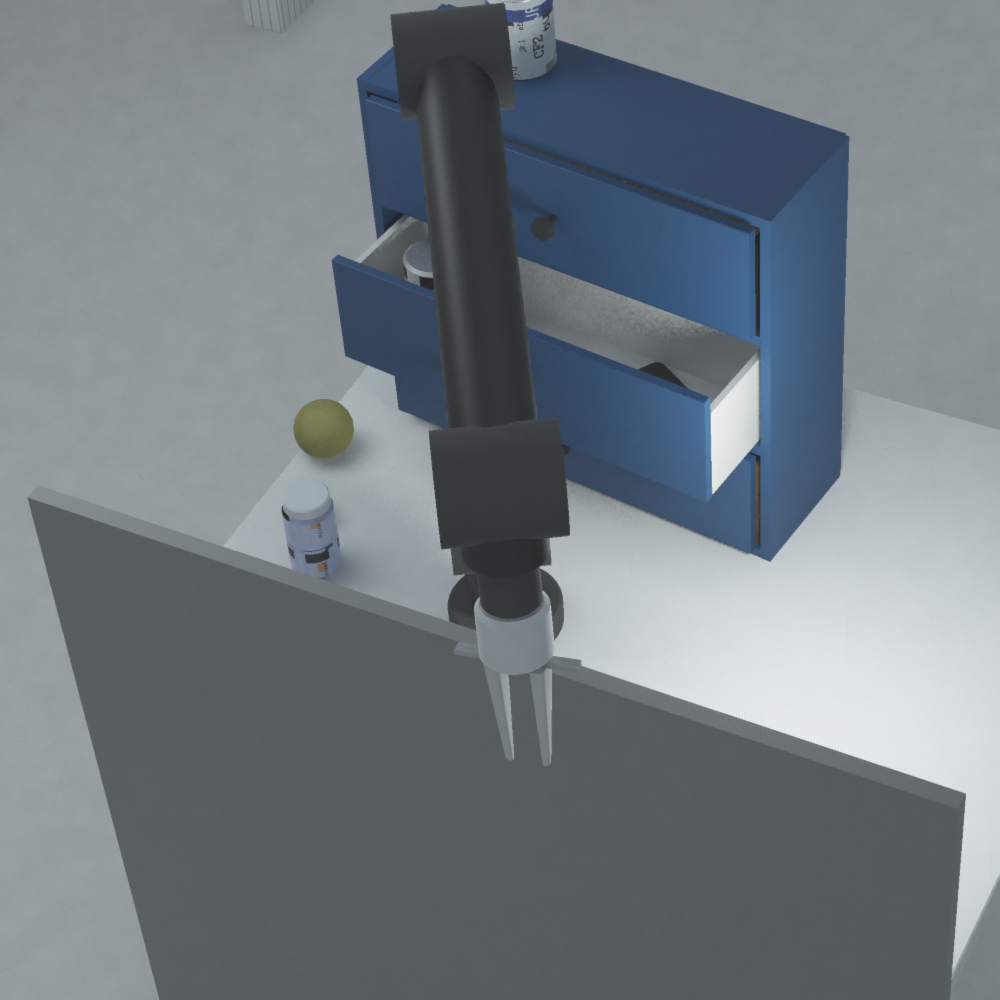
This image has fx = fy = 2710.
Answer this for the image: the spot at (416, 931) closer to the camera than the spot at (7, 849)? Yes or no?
yes
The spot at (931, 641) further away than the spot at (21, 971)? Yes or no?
no
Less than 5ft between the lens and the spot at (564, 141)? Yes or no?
no
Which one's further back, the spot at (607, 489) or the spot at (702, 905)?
the spot at (607, 489)
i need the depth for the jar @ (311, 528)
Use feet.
10ft
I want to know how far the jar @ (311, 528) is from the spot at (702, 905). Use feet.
2ft
